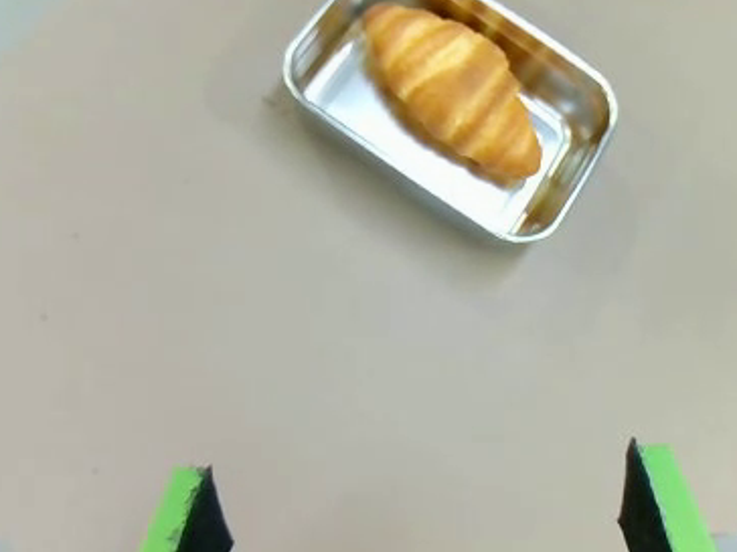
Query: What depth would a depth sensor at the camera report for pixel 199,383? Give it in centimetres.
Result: 42.3
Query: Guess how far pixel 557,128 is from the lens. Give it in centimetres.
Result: 47.5
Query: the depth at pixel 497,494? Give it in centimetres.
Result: 43.2
